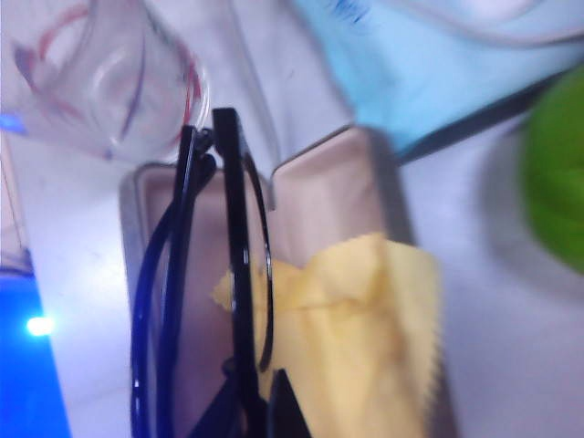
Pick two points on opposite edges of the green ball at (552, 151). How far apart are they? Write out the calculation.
Physical size ≈ 5.2 cm
Endpoints: (552, 88), (552, 252)
Size in the image = 252 − 88 = 164 px
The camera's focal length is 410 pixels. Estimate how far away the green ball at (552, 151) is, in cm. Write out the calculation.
Depth = focal length × physical size / size in the image = 410 × 5.2 / 164 = 13.0 cm
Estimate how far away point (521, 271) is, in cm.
17.3
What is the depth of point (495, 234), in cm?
17.7
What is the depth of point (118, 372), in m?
0.213
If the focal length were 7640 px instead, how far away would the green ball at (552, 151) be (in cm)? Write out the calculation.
Depth = focal length × physical size / size in the image = 7640 × 5.2 / 164 = 242.2 cm
